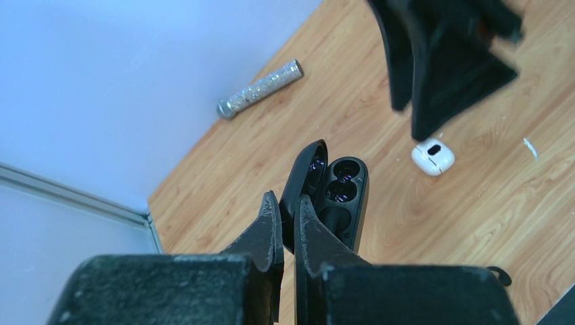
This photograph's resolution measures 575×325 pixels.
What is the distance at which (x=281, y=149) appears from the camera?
1.943ft

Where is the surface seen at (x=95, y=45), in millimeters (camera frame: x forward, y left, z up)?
(555, 377, 230)

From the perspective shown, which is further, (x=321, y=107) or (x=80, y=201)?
(x=80, y=201)

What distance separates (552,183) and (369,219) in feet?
0.714

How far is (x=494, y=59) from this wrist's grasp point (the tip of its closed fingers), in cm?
16.2

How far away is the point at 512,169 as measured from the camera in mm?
359

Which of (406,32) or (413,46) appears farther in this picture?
(406,32)

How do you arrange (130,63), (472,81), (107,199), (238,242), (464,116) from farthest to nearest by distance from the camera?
(107,199) > (130,63) > (464,116) > (472,81) > (238,242)

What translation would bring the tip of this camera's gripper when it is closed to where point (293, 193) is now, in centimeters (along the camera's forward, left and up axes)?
(-1.2, -0.2, 0.4)

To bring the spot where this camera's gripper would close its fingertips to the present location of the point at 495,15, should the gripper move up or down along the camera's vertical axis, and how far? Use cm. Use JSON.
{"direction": "up", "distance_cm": 11.0}

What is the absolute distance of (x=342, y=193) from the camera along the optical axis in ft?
0.503

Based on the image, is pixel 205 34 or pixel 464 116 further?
pixel 205 34

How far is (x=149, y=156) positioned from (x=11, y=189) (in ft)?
0.848

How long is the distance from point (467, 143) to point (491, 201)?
0.087 meters

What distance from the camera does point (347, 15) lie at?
0.673m

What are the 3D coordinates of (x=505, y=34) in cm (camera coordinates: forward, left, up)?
(18.7, -13.7, 8.4)

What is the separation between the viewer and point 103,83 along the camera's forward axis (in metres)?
0.592

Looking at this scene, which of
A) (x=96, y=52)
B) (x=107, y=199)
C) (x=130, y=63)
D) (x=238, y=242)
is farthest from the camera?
(x=107, y=199)

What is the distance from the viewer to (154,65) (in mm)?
625

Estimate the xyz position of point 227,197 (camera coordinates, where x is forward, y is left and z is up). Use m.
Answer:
(0.613, 0.137, -0.067)

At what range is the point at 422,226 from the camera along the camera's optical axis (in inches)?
15.18

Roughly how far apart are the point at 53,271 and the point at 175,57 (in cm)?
46.8

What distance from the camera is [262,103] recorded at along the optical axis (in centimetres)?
69.4

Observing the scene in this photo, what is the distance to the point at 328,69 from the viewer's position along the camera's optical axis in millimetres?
625

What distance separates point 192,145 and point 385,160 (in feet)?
1.699

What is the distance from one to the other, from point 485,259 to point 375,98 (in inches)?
12.03

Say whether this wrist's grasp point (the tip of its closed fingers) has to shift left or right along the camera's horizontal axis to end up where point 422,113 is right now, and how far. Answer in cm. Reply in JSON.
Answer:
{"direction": "right", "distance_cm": 9.7}
